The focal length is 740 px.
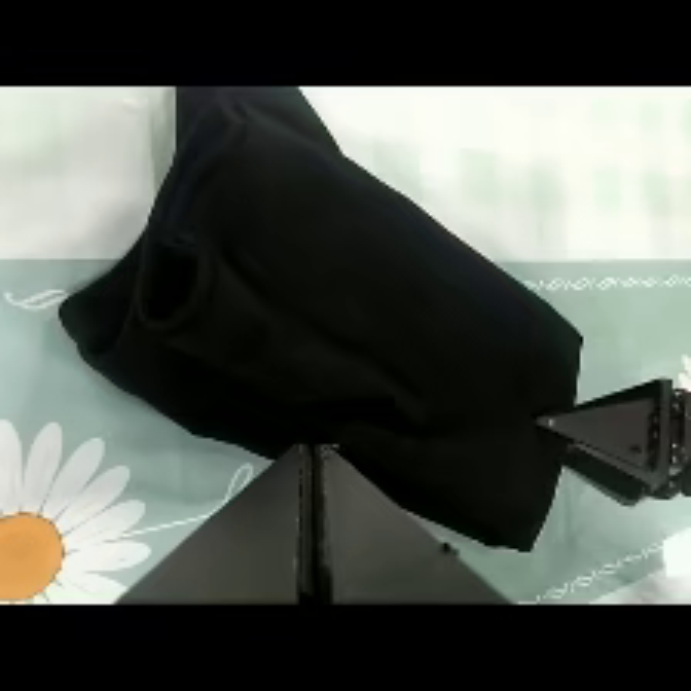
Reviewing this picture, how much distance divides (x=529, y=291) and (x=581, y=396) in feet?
0.379

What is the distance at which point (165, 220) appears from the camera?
0.368 meters

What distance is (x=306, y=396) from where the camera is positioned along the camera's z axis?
15.81 inches

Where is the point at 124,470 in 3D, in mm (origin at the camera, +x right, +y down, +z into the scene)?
(-95, 54, 356)

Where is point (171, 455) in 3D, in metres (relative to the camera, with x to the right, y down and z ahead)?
(-0.076, 0.049, 0.371)

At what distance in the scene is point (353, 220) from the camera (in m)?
0.418

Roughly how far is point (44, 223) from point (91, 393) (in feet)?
0.267

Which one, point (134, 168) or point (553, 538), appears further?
point (553, 538)

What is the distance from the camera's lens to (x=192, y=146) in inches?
14.73

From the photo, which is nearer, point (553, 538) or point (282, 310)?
point (282, 310)

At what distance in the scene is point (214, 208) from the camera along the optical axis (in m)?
0.376

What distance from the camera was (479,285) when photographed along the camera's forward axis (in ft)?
1.546

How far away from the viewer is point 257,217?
38.7cm

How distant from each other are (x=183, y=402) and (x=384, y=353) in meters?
0.122

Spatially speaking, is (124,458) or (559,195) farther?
(559,195)

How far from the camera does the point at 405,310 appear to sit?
435mm

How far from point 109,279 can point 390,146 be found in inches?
8.33

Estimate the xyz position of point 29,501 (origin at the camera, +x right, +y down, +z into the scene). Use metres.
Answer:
(-0.130, 0.064, 0.329)

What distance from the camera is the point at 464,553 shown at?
0.494 meters

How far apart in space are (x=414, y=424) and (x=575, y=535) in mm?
205

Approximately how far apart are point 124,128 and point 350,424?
0.198 meters
